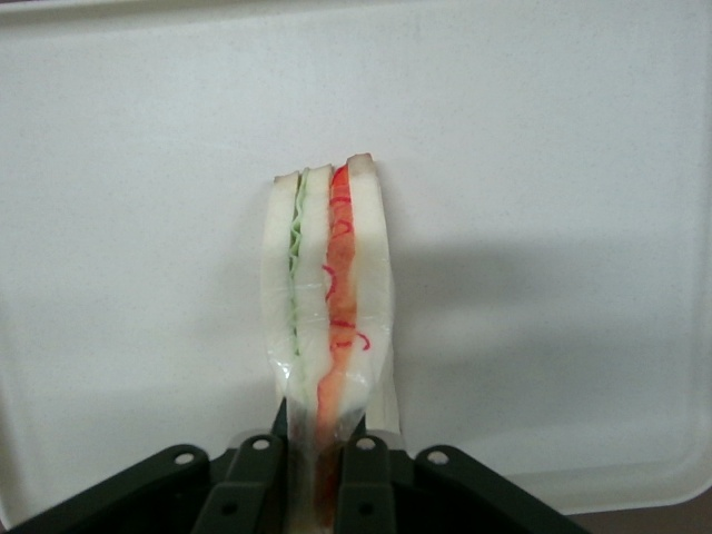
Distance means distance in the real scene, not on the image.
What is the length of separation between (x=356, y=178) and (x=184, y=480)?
0.376ft

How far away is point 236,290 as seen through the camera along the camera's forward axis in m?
0.212

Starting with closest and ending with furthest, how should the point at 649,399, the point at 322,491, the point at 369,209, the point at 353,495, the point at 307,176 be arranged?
the point at 353,495, the point at 322,491, the point at 369,209, the point at 307,176, the point at 649,399

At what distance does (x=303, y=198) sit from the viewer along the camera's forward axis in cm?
16.5

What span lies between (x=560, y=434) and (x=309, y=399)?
163mm

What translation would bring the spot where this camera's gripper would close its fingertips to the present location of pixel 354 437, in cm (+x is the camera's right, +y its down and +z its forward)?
(1.1, -0.6, -4.2)

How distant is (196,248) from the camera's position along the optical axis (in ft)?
0.681

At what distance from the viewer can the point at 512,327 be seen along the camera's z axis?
21.6 centimetres

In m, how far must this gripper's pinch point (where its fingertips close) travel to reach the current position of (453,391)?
0.085

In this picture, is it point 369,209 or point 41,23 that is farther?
point 41,23

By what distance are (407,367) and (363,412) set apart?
0.302ft

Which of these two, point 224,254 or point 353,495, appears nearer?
point 353,495

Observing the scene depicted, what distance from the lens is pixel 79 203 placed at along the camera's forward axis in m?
0.203

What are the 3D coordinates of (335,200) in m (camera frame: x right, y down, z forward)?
(-0.009, -0.027, 0.160)

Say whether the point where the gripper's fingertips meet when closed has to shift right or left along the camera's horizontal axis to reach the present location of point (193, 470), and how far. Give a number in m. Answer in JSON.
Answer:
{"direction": "left", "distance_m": 0.029}

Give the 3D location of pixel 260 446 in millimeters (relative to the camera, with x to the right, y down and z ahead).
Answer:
(-27, 47, 116)

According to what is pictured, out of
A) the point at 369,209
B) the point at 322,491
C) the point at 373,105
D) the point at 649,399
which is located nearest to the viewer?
the point at 322,491

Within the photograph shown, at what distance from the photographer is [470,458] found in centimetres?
11.0

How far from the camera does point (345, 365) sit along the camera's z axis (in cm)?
13.3

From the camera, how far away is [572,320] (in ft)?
0.708

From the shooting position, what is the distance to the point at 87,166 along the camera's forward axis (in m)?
0.200

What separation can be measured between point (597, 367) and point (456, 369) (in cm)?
7.3

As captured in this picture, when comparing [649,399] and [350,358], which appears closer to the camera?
[350,358]

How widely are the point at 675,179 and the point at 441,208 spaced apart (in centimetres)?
11.2

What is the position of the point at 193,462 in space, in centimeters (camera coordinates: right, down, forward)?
(-4.2, 4.8, 10.8)

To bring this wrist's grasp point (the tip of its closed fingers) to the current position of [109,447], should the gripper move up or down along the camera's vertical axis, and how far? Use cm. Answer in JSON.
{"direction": "down", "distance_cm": 4.0}

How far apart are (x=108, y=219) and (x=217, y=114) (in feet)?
0.239
